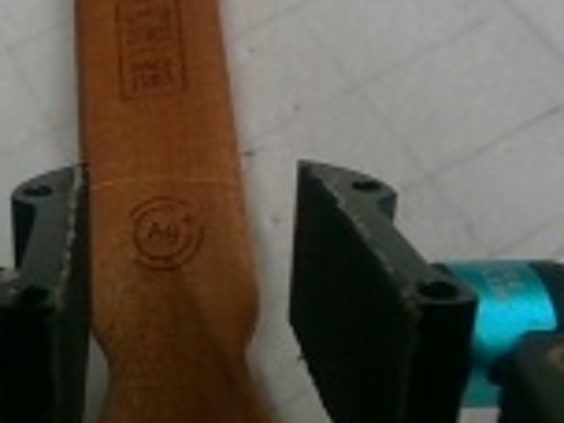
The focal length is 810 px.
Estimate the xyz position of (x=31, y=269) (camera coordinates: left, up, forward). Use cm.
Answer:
(2.3, -0.5, 7.2)

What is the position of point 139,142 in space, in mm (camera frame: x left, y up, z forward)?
(20, 10, 112)

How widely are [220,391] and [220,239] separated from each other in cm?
1.9

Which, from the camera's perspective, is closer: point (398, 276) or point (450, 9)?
point (398, 276)

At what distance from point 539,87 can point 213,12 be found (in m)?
0.053

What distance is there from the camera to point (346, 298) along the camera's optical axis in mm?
84

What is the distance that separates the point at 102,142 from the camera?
0.371 feet

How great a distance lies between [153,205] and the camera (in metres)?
0.105

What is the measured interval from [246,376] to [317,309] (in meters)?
0.012

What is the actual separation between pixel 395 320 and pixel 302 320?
2.4 centimetres

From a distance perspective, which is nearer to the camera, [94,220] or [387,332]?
[387,332]

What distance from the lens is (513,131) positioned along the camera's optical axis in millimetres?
135

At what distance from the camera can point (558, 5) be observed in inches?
5.73

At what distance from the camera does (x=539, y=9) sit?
0.476ft

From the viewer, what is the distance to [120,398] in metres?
0.094

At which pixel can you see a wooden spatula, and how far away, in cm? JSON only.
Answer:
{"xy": [161, 187], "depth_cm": 10.6}

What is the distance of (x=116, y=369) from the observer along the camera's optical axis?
3.77 inches
